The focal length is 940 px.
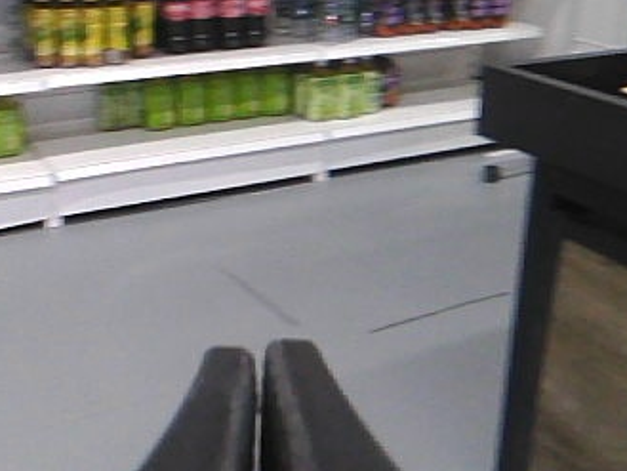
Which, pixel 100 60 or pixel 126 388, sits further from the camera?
pixel 100 60

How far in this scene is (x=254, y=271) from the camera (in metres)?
2.457

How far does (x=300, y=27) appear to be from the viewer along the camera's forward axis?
323.4cm

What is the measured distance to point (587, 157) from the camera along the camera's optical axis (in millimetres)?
1160

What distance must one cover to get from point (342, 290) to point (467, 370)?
0.453m

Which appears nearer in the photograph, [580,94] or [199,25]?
[580,94]

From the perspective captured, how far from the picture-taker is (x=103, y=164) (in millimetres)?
2746

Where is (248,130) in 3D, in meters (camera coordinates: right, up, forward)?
(-0.217, 0.348, 3.108)

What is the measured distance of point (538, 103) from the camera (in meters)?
1.213

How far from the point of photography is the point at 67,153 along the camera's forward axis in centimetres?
282.6

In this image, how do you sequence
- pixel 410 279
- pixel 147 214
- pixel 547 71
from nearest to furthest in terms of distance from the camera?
pixel 547 71
pixel 410 279
pixel 147 214

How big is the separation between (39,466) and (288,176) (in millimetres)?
1568

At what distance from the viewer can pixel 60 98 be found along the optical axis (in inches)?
117.70

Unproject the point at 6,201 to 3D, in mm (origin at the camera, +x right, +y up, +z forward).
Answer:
(-862, 95, 2602)

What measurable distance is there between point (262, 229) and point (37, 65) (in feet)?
2.698

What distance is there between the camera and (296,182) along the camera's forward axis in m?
3.123

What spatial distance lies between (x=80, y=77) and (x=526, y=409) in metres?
1.716

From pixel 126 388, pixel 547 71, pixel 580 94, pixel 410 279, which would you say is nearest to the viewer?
pixel 580 94

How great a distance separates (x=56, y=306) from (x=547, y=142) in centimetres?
141.2

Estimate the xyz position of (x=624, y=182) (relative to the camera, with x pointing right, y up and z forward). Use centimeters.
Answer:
(35.9, 6.3, 112.0)

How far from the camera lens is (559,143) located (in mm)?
1197

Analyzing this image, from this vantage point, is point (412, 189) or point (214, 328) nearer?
point (214, 328)

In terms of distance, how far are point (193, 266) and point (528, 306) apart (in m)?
1.251
